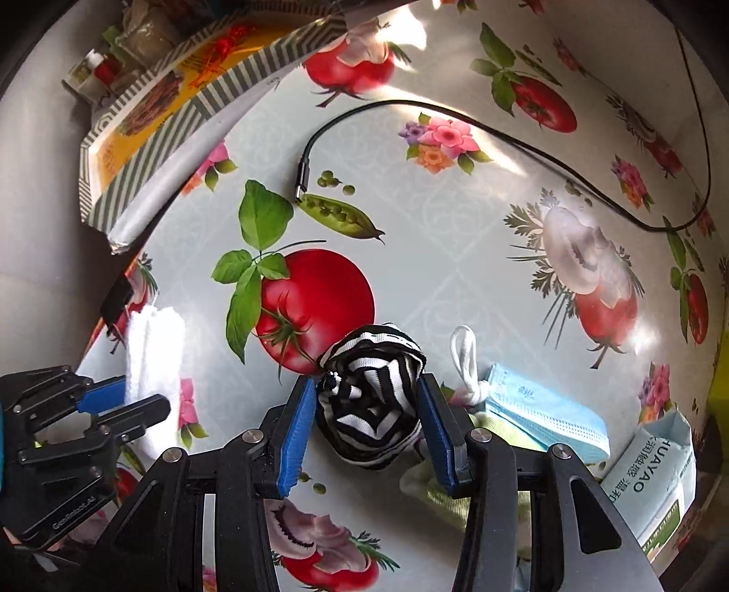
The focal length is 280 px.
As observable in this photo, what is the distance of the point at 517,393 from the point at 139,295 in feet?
0.841

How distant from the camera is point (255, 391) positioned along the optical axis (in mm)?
146

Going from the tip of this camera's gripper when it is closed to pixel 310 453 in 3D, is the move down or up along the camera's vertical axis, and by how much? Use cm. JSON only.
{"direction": "down", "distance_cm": 4.3}

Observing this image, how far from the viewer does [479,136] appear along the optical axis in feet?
0.500

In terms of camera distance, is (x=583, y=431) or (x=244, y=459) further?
(x=583, y=431)

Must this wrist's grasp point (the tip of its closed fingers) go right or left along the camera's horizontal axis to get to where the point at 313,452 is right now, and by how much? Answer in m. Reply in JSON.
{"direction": "left", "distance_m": 0.029}

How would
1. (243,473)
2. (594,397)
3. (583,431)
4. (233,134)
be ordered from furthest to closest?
(233,134), (594,397), (583,431), (243,473)

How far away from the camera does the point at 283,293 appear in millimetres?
151

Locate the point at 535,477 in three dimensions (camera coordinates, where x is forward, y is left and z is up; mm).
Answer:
(62, -52, -51)

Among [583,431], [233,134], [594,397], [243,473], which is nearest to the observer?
[243,473]

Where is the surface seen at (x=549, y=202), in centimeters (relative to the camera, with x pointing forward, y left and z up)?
(14.2, -11.9, 6.9)

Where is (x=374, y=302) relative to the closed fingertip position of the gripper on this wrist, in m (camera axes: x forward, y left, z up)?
(0.016, -0.004, 0.040)

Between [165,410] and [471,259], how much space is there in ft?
0.651

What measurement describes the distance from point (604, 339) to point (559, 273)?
5.4 cm

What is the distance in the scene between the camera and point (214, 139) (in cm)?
18.9

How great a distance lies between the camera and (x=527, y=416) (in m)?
0.103

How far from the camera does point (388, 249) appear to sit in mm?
148

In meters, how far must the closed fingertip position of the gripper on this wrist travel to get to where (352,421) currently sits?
0.018

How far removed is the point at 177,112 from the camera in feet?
0.501

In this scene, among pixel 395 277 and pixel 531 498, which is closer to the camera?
pixel 531 498

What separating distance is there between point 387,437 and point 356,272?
0.279 ft

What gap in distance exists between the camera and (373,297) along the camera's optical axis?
5.74 inches

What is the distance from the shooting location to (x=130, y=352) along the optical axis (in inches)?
4.73

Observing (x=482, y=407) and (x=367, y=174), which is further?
(x=367, y=174)

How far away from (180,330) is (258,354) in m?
0.050

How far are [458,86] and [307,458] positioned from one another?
27.5 centimetres

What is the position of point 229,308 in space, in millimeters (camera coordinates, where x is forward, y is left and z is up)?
(154, 80, 0)
